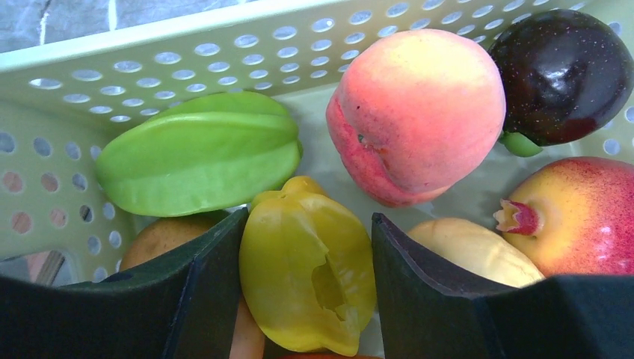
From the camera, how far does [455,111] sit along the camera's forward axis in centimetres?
11.4

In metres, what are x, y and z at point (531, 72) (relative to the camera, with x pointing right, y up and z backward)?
(0.090, 0.046, -0.139)

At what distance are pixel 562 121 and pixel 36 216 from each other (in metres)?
0.225

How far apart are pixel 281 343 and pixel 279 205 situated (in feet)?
0.182

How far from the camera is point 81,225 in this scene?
0.144 meters

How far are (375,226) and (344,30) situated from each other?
0.080m

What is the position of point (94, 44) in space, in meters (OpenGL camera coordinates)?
(-0.078, 0.045, -0.109)

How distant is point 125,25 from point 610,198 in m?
0.257

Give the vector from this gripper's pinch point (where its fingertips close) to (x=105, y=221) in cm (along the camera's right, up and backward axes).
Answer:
(-10.2, -0.3, -1.0)

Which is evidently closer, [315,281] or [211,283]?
[211,283]

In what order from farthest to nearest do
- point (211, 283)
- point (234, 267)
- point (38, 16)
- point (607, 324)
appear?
1. point (38, 16)
2. point (234, 267)
3. point (211, 283)
4. point (607, 324)

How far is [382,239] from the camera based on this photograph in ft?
0.380

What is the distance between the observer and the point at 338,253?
0.403 ft

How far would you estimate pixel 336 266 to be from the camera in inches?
4.80

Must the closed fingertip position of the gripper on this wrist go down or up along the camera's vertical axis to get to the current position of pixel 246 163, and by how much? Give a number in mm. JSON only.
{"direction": "up", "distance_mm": 25}

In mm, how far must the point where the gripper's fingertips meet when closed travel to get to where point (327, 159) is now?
47

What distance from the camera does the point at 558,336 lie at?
35 millimetres

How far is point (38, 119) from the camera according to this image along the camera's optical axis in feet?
0.434

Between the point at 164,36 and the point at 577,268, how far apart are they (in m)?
0.184

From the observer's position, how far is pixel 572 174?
0.144 metres

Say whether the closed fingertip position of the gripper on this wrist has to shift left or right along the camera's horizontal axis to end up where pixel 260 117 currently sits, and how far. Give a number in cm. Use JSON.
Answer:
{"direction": "left", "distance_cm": 2.3}

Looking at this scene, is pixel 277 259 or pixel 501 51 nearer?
pixel 277 259

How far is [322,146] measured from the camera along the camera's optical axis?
0.608 feet

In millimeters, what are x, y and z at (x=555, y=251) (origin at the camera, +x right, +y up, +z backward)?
(100, -32, -138)

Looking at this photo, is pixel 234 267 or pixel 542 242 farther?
pixel 542 242

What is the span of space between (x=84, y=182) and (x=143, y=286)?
0.118m

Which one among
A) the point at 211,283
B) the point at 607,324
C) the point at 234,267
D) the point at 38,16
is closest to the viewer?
the point at 607,324
